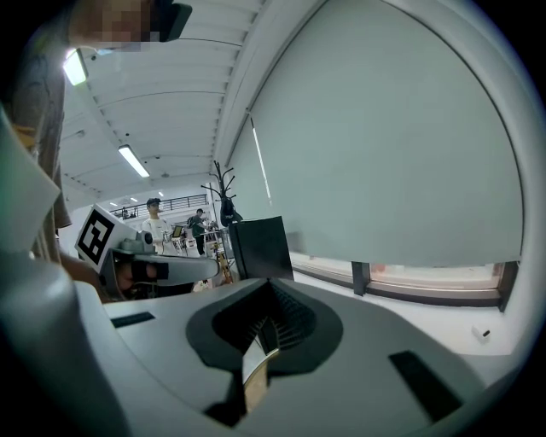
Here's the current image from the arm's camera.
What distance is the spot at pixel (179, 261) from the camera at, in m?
0.126 m

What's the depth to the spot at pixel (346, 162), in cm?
64.1 cm

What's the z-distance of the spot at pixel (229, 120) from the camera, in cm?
172.9 cm

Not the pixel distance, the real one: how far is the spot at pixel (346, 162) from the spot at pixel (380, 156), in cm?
18.8 cm

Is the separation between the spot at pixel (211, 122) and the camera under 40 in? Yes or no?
no

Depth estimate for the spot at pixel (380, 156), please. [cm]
47.9 cm

